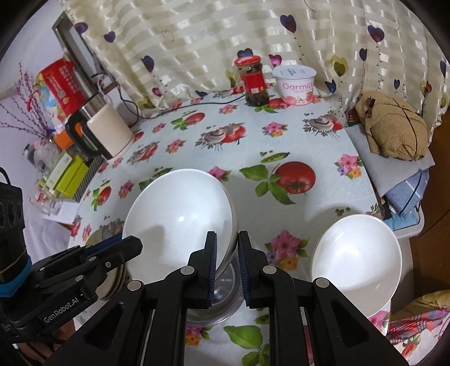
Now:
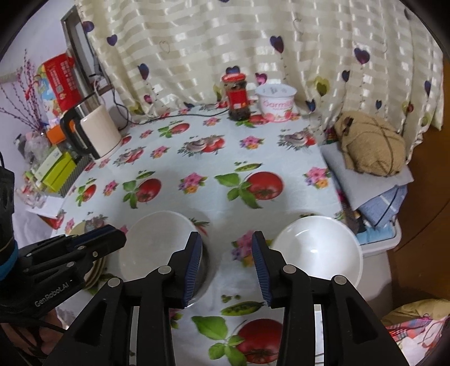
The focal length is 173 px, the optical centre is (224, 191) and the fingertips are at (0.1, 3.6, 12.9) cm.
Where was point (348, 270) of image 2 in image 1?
[388, 271]
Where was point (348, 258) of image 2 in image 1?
[389, 259]
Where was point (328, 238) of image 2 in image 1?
[370, 238]
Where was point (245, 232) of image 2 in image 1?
[279, 232]
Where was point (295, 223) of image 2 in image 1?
[337, 223]
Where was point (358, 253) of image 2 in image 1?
[399, 253]
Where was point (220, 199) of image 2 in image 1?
[248, 195]
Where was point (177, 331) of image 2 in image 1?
[208, 342]
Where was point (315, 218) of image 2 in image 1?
[357, 217]
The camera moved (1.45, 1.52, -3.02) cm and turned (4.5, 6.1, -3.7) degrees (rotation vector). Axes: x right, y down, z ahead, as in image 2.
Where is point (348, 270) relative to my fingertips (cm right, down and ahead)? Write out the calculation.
Same point in image 1: (388, 271)
Lens distortion: too large to triangulate
Estimated depth ≈ 14.9 cm
Right of the camera ≈ 14.6 cm
Down from the camera ≈ 9.3 cm
From the fingertips = (right, down, depth) - fingertips = (14.6, 9.3, 14.9) - (0.1, 3.6, 12.9) = (14.5, 5.7, 2.0) cm
Is that point where the fingertips would close? no
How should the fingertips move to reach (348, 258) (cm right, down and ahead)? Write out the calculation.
Same point in image 1: (389, 259)
Lens distortion: too large to triangulate
Estimated depth ≈ 15.6 cm
Right of the camera ≈ 14.7 cm
Down from the camera ≈ 7.9 cm
From the fingertips = (right, down, depth) - fingertips = (14.7, 7.9, 15.6) - (0.1, 3.6, 12.9) = (14.6, 4.3, 2.7) cm
Is that point where the fingertips would close? no
